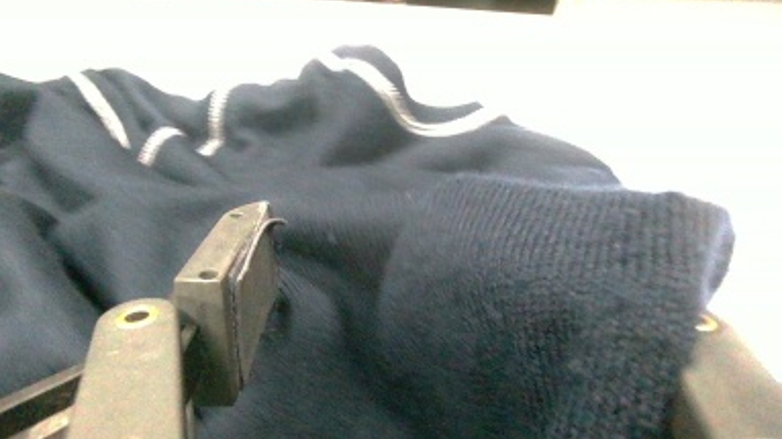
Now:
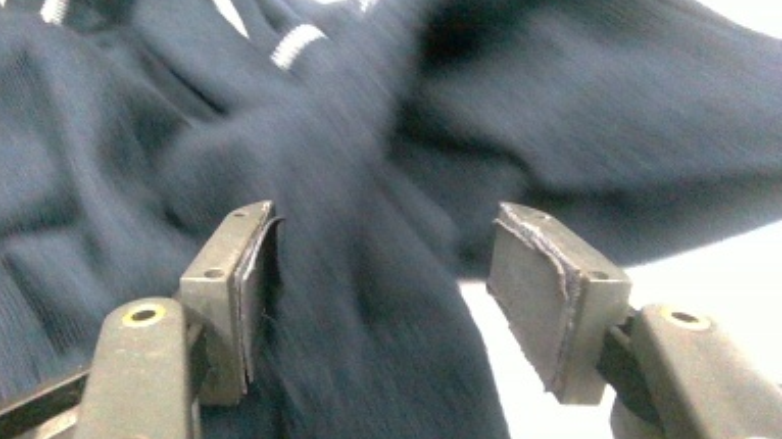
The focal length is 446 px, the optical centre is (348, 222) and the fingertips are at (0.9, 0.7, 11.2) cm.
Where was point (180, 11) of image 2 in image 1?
[64, 124]
